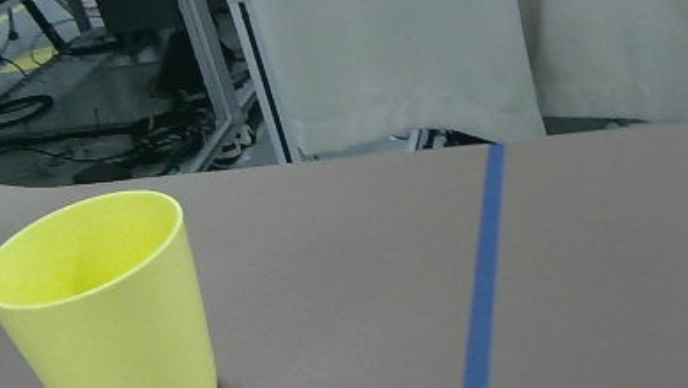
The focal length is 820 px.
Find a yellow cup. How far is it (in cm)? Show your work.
Pixel: (87, 305)
Opposite edges: (39, 376), (193, 270)
Apparent size = √((193 − 39)² + (376 − 270)²) = 187 px
True size ≈ 7.1 cm
Distance from the camera = focal length × true size ÷ apparent size = 820 × 7.1 ÷ 187 = 31.1 cm
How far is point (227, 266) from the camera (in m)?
0.48
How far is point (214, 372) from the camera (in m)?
0.37
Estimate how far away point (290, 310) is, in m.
0.42
